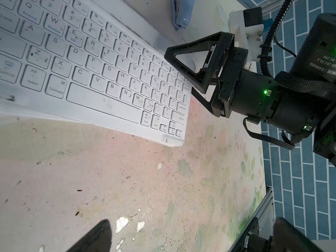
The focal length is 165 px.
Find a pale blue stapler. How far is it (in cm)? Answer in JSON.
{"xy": [183, 7], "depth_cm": 30.8}
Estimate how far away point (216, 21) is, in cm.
43.6
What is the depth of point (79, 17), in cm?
19.4
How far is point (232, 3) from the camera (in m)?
0.503
